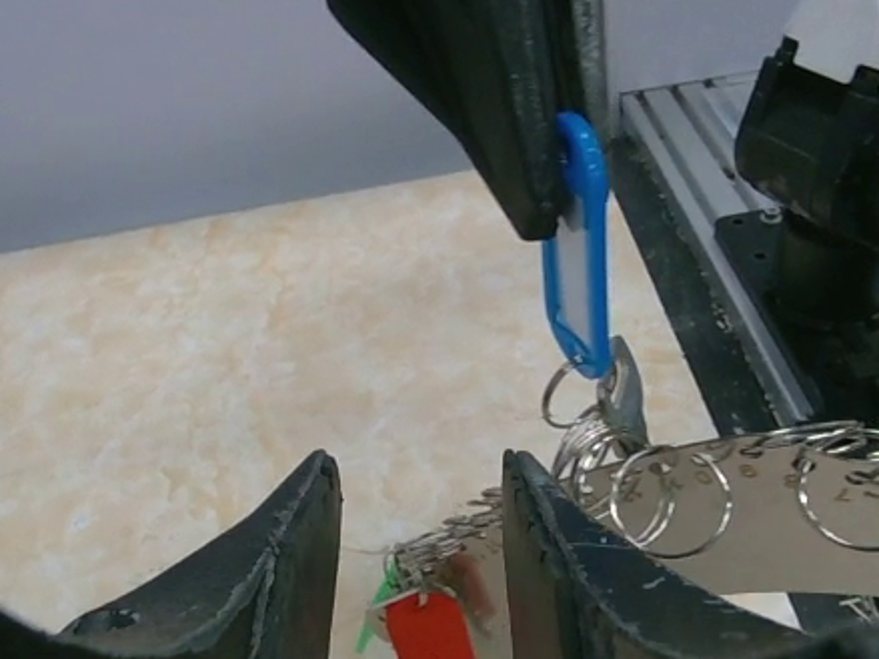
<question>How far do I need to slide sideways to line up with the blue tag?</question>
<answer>About 25 mm right, I think.</answer>
